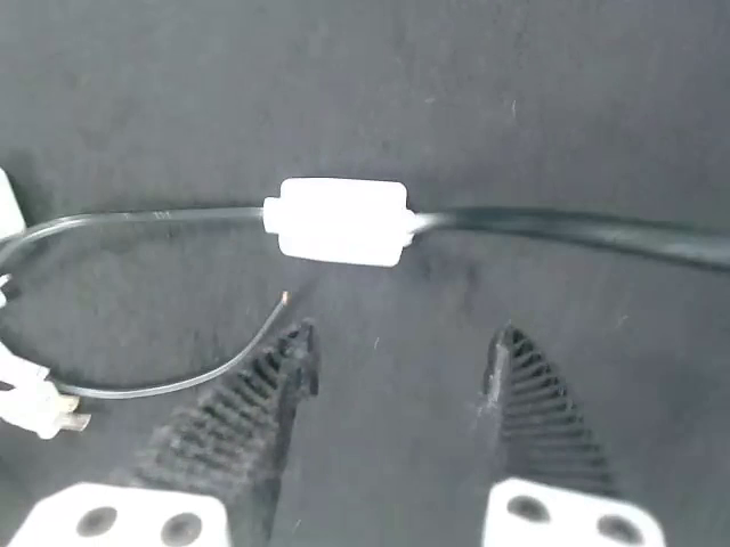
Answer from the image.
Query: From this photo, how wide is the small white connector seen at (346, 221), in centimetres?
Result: About 3.4cm.
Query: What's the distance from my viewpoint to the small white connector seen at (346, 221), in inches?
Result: About 7.8in.
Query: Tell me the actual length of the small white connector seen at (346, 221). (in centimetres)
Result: About 6.0cm.
